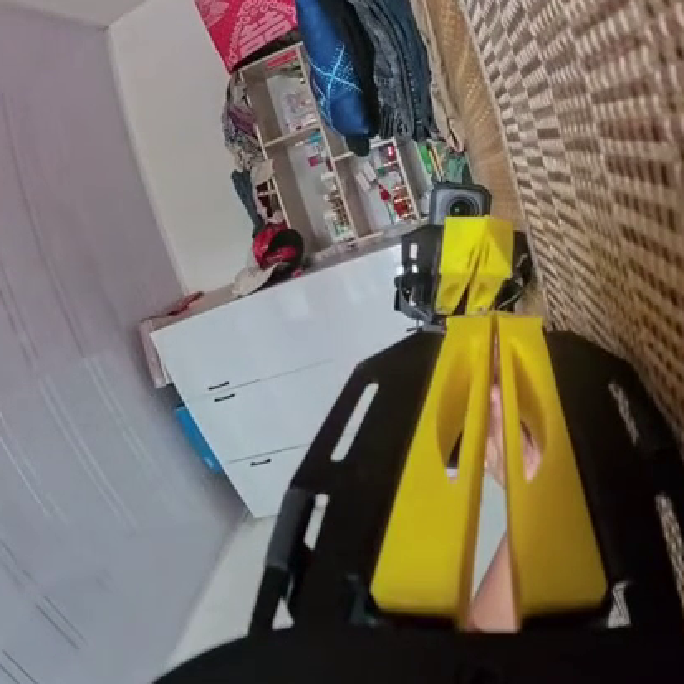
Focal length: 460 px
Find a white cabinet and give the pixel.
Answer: x=262, y=371
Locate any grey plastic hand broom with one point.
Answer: No grey plastic hand broom in this image
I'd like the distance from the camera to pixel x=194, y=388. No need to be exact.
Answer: About 2.9 metres
